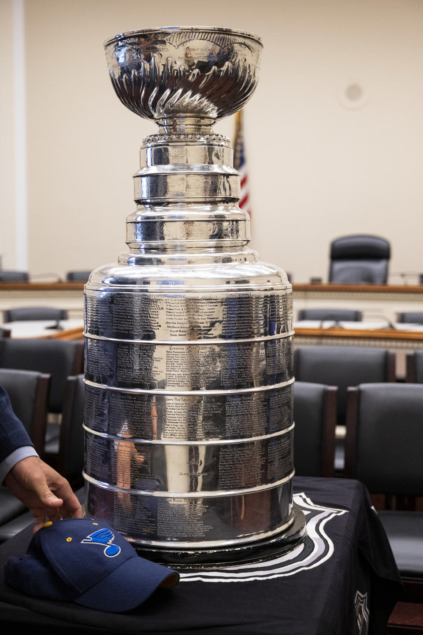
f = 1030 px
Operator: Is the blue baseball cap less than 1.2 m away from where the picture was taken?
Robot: no
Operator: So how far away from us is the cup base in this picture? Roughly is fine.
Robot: About 1.8 m from the camera.
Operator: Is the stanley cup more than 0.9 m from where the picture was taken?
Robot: yes
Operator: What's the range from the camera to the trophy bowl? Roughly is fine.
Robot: Maybe 1.8 m.
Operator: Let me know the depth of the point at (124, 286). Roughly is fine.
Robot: The point at (124, 286) sits about 1.8 m away.
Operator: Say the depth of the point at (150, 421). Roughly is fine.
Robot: Roughly 1.8 m.
